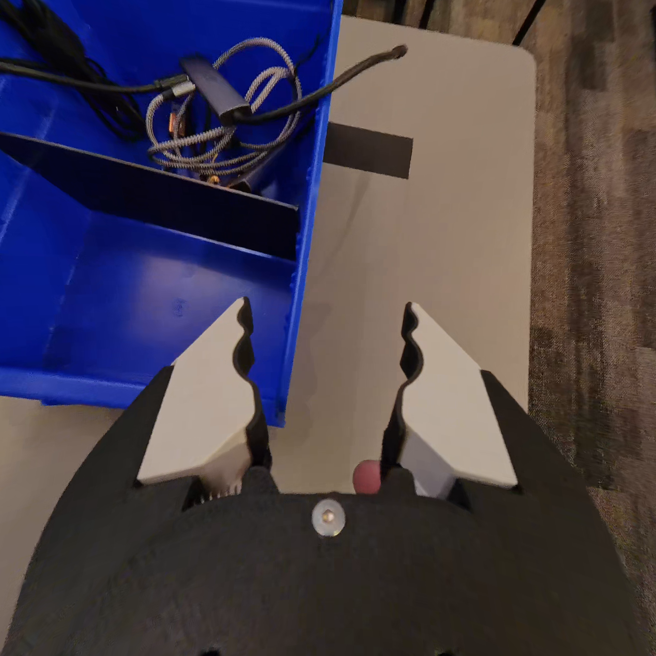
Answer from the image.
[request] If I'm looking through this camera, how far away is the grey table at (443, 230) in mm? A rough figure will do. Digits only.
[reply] 246
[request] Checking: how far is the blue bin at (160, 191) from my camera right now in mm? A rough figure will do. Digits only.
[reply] 178
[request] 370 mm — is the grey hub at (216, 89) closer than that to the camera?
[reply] Yes
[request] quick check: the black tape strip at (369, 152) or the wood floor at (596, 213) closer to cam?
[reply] black tape strip
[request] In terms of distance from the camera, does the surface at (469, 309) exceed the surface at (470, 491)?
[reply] Yes
